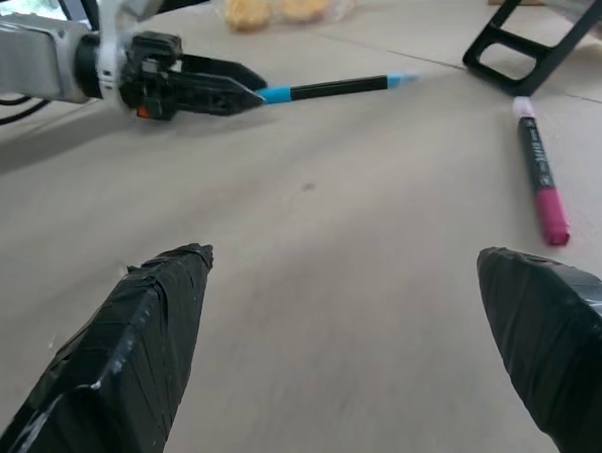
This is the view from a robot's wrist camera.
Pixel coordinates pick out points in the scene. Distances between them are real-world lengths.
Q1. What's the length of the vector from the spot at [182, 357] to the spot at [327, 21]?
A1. 514 mm

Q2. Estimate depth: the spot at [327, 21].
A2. 504 mm

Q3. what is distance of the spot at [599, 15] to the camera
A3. 280 mm

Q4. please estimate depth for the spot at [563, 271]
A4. 75 mm

